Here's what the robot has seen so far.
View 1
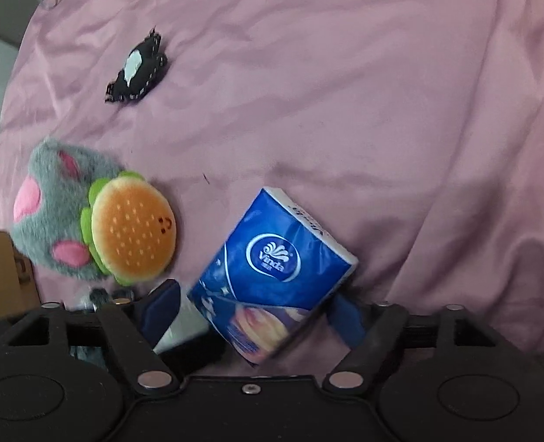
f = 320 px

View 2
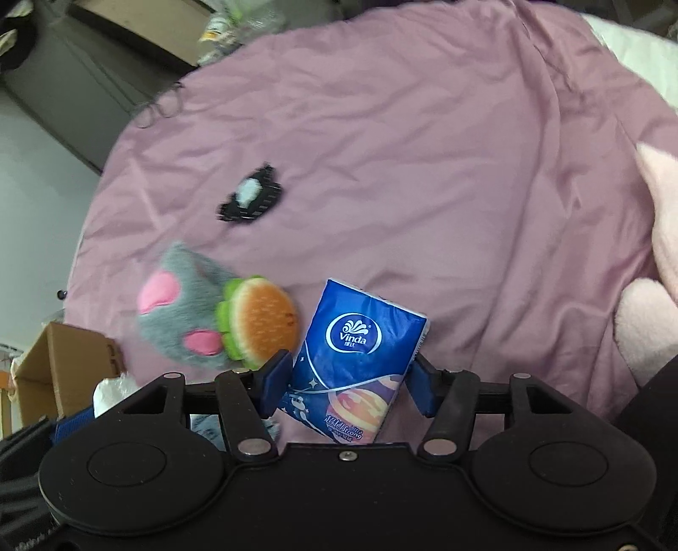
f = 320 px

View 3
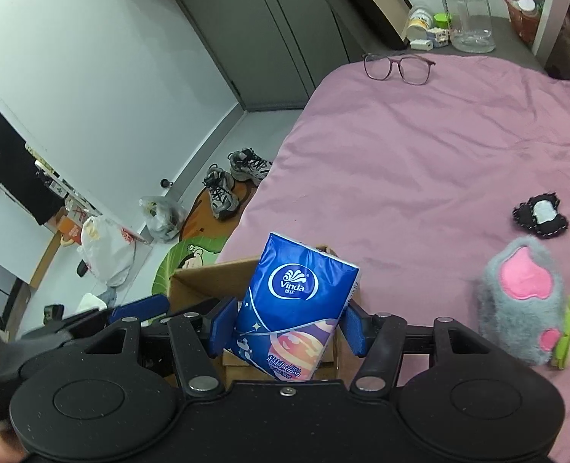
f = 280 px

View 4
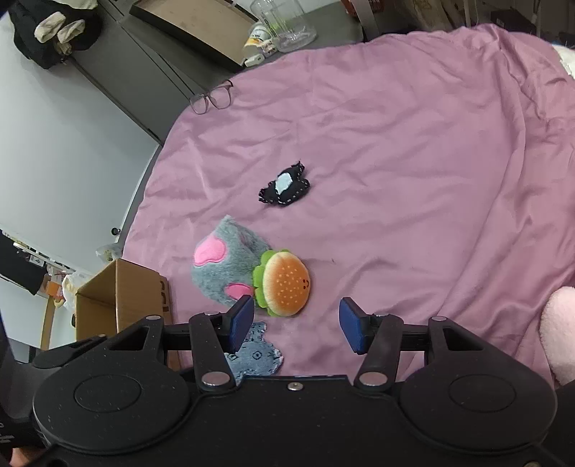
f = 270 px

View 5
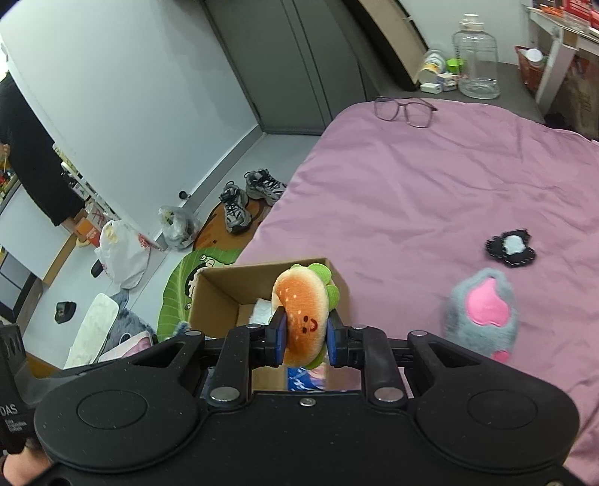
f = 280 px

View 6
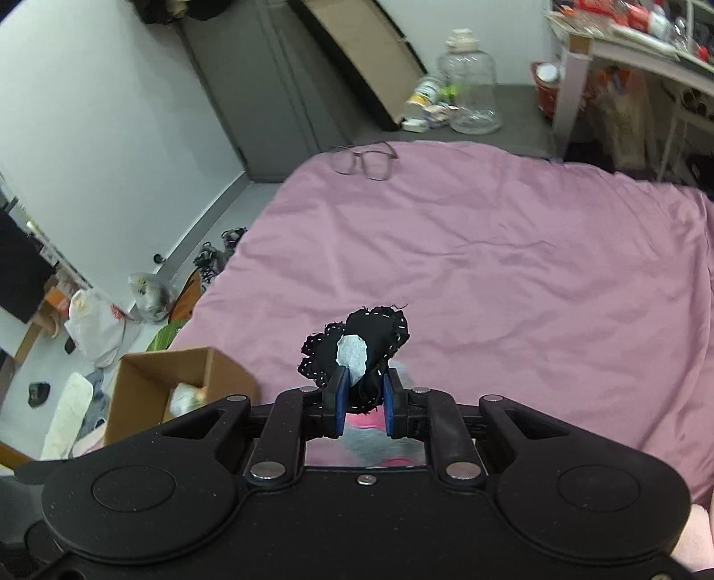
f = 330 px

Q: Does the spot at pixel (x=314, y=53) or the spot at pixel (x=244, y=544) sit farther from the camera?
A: the spot at pixel (x=314, y=53)
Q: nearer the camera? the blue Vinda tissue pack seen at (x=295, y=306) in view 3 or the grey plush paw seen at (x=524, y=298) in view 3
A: the blue Vinda tissue pack
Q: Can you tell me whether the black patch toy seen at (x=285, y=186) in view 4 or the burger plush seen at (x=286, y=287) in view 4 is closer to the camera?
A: the burger plush
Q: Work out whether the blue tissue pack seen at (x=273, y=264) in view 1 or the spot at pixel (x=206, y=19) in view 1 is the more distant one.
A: the spot at pixel (x=206, y=19) in view 1
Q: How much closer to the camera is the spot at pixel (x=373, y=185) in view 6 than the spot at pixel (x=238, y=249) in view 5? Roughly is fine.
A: 22 inches
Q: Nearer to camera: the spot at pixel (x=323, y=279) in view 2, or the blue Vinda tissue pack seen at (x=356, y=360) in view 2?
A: the blue Vinda tissue pack seen at (x=356, y=360) in view 2
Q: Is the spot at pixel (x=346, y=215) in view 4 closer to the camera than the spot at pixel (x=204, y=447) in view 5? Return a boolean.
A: false
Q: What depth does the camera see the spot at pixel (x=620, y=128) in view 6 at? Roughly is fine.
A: approx. 22 inches
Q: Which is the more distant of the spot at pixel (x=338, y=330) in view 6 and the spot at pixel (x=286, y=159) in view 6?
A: the spot at pixel (x=286, y=159) in view 6
